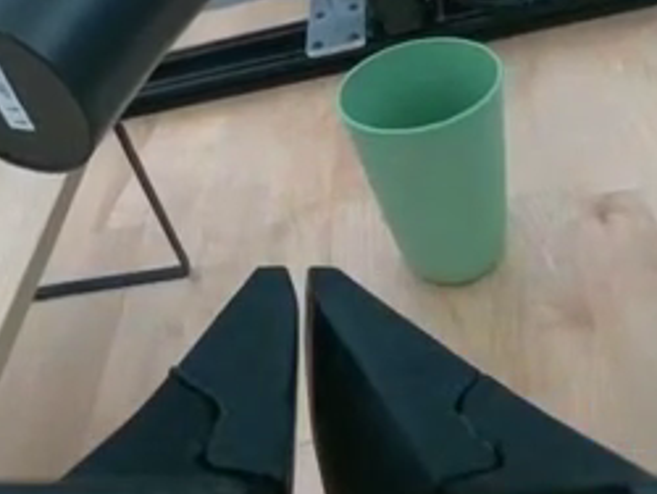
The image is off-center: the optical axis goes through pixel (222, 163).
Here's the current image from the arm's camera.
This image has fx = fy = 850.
[request] Where would the green cup be in the camera's coordinate system (x right, y down, z forward)? Give x, y, z in centimeters.
[reply] (11.2, -3.9, 47.7)
